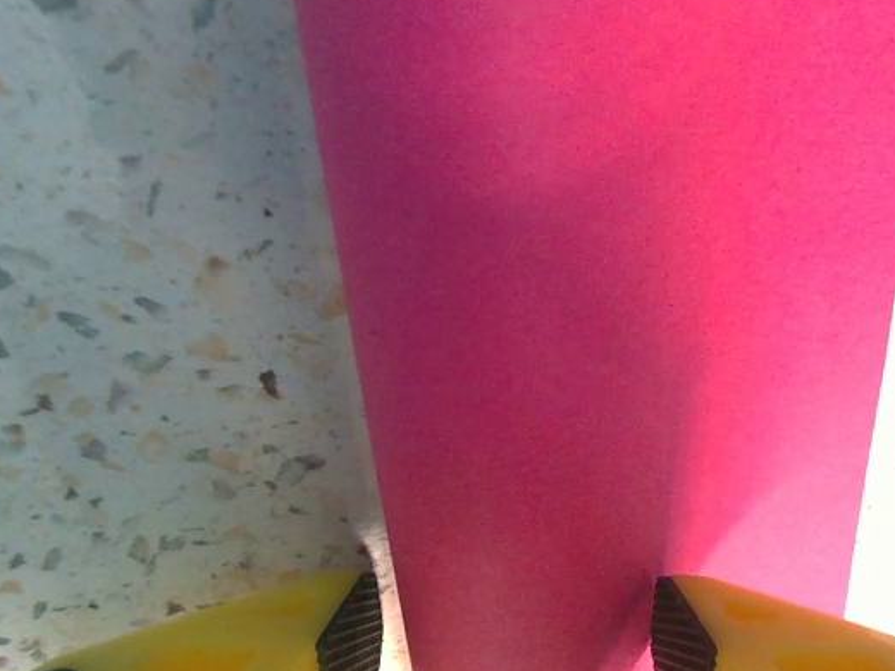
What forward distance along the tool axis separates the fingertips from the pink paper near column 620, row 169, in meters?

0.015 meters.

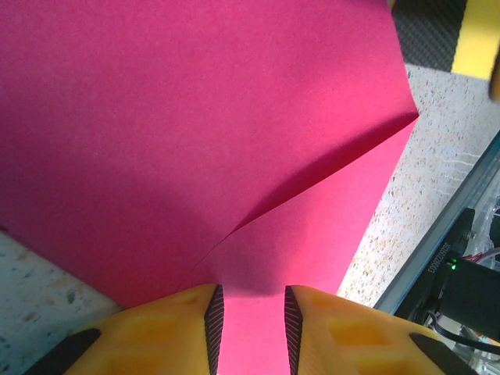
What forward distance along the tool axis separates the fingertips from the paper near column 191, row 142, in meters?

0.007 meters.

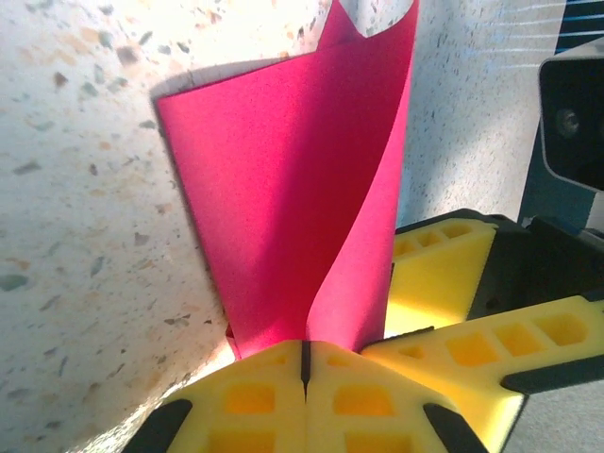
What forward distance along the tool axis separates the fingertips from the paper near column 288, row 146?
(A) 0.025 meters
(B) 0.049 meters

A

